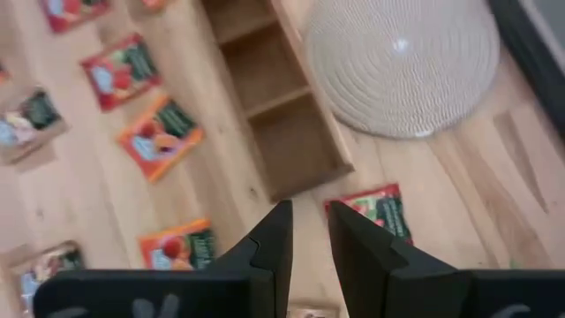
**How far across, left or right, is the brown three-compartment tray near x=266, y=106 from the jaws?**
Just about 1.0 inches left.

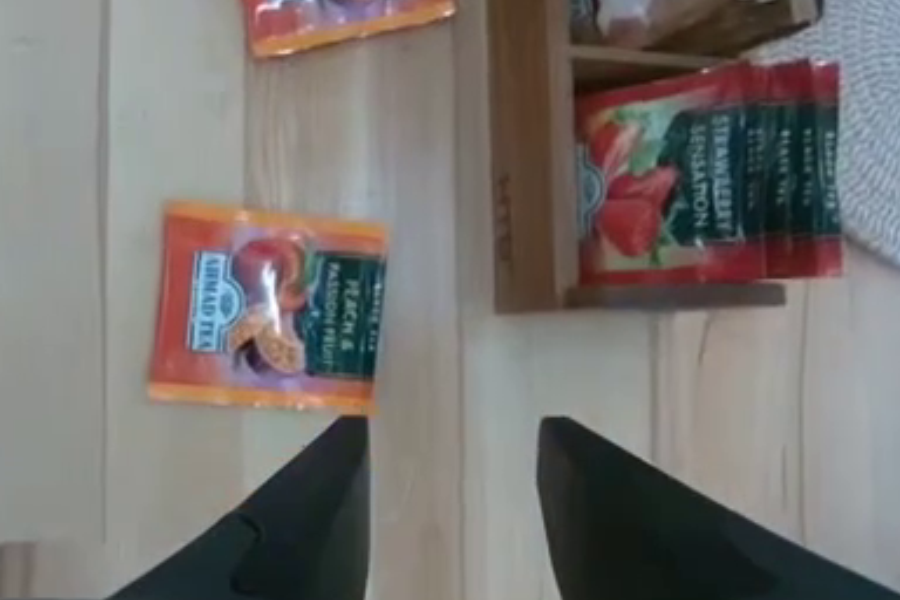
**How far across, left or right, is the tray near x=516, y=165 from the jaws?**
Just about 1.4 inches right.

